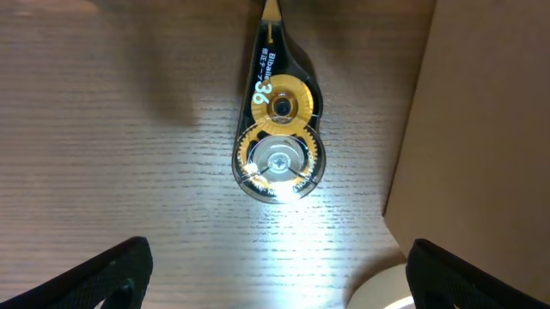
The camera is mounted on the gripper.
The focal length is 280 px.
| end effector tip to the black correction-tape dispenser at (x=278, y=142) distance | 6 centimetres |
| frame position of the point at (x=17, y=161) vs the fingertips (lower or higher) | higher |
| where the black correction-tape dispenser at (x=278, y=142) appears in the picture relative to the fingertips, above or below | above |
